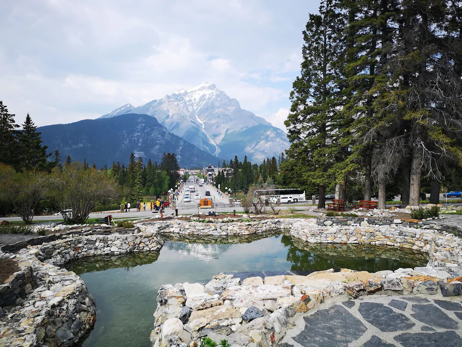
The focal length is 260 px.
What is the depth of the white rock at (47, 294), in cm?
700.0
